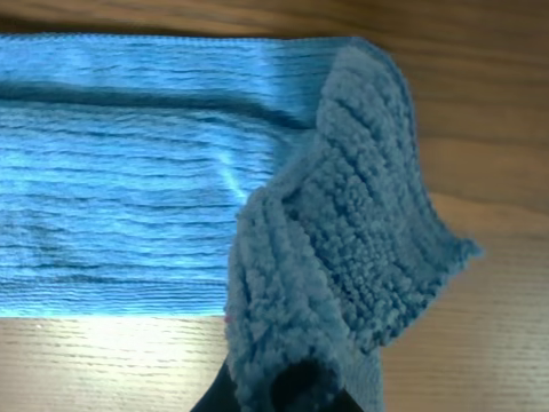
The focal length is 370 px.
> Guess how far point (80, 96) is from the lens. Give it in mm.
~158 millimetres.
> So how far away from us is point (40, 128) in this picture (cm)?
~15.7 centimetres.
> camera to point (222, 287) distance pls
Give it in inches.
~7.4 inches.
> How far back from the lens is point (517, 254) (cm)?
~20.0 centimetres.
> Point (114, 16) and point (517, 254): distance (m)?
~0.228 metres.
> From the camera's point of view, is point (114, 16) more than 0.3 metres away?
No.
